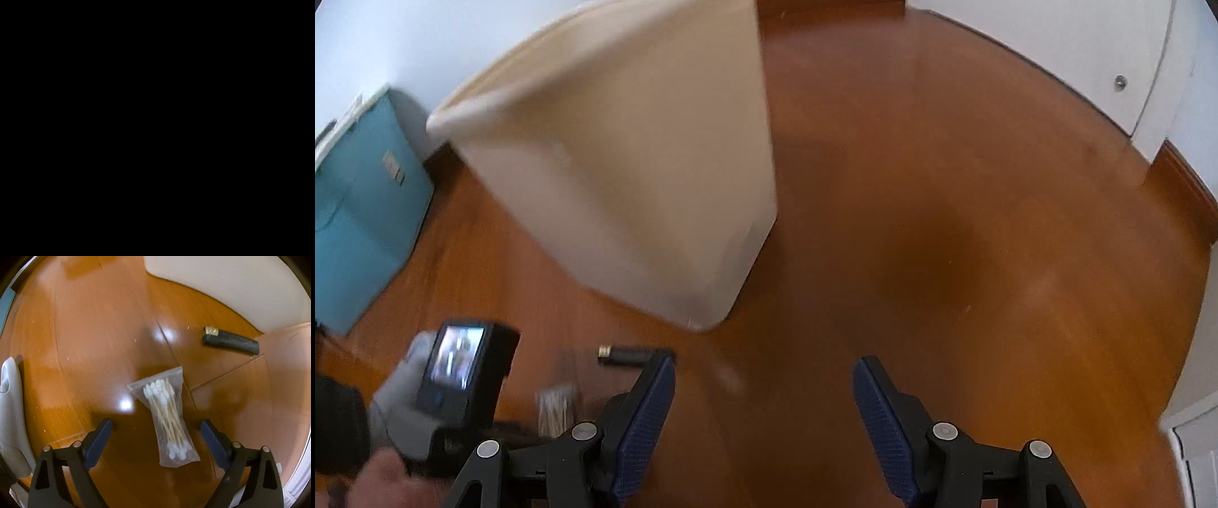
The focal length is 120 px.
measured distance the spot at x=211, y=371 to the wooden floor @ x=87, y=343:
14.3 centimeters
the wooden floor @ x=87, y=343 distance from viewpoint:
11.7 centimeters
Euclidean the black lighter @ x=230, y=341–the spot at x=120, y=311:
12.6 centimeters
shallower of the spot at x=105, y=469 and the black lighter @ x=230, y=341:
The black lighter @ x=230, y=341
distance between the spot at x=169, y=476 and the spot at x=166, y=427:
8.1 centimeters
